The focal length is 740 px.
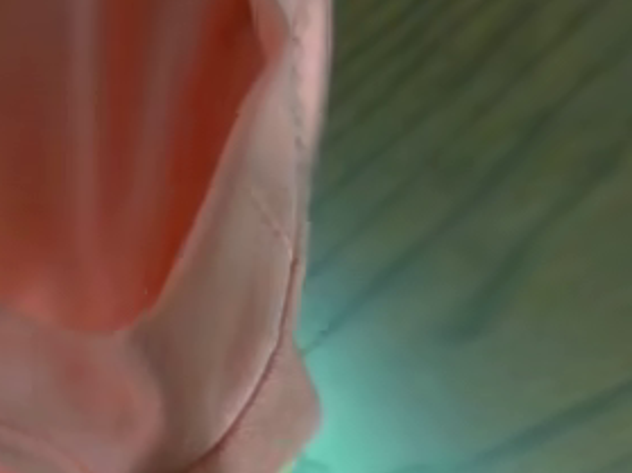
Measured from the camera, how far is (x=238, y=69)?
0.128 meters

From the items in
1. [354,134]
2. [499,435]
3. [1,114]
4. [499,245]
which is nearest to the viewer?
[1,114]

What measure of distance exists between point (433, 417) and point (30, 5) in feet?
0.404

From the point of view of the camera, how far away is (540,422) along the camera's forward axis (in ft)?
0.610

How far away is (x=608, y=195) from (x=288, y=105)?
7.5 centimetres

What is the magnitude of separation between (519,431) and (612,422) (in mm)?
25

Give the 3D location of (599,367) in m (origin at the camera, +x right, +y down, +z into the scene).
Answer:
(0.065, 0.031, 0.185)

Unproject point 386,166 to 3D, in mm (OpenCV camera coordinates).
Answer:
(13, -13, 148)

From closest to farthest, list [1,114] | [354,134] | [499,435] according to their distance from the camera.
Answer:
[1,114]
[354,134]
[499,435]

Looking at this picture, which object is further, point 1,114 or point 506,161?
point 506,161

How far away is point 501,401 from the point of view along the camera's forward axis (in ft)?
0.590

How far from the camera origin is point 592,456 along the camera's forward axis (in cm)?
19.6

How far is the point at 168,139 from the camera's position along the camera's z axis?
12.9 centimetres

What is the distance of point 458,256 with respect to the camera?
6.33 inches

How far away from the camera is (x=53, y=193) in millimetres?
126

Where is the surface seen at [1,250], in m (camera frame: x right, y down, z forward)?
(-0.057, 0.002, 0.126)

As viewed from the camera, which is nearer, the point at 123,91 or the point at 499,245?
the point at 123,91

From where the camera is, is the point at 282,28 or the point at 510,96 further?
the point at 510,96

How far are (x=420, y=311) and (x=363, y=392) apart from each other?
0.87 inches

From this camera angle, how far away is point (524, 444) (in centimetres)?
18.8

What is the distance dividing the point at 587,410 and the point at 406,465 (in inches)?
1.83

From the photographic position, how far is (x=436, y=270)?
0.525ft

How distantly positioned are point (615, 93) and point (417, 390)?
7.2cm
